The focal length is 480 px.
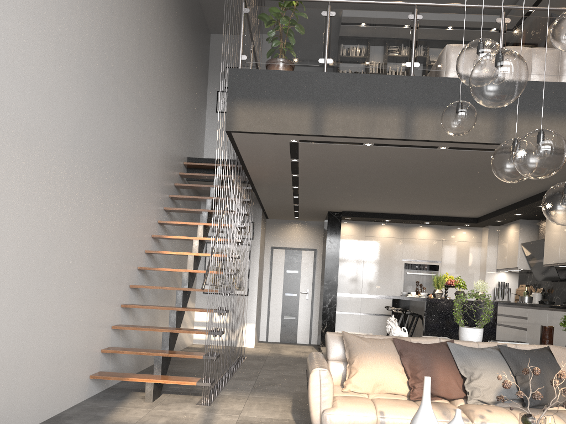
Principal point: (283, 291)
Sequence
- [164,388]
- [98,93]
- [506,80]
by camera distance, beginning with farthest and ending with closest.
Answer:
[164,388], [98,93], [506,80]

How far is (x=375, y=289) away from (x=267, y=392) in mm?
4504

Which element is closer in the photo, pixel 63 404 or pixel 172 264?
pixel 63 404

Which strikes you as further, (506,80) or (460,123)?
(460,123)

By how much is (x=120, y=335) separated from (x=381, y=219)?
17.6ft

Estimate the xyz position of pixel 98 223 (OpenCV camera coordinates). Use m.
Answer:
(-1.78, -0.65, 4.68)

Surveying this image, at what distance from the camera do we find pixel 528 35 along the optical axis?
461cm

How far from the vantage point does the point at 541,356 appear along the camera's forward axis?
12.6 ft

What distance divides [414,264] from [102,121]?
251 inches

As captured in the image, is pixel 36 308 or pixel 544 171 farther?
pixel 36 308

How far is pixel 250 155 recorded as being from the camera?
545cm

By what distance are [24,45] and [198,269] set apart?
610 cm

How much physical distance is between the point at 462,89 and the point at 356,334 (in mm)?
2531

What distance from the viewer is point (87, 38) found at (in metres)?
4.22

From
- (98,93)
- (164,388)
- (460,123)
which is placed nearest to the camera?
(460,123)

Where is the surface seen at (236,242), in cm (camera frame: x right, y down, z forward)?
(-59, -61, 618)

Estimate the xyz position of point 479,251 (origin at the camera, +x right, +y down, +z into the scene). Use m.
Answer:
(3.75, -0.75, 9.22)

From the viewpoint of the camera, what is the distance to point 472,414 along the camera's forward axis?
3384 mm

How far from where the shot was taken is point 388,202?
25.6 ft

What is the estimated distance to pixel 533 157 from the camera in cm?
228

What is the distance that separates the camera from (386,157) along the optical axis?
206 inches

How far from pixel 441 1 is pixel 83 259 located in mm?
7095

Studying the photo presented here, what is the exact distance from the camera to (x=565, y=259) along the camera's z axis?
6596 mm
